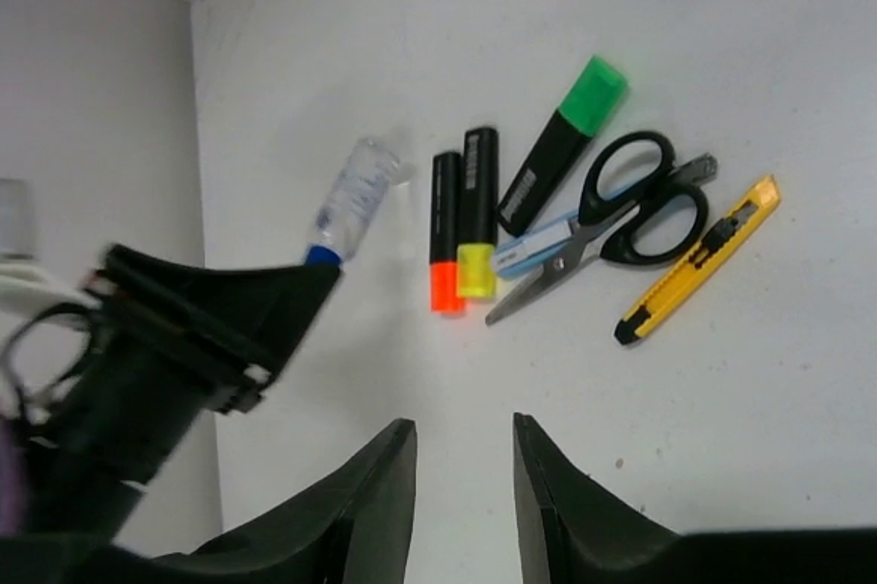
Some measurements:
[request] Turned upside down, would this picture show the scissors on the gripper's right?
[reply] No.
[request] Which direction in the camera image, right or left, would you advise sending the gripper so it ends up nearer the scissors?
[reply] Right.
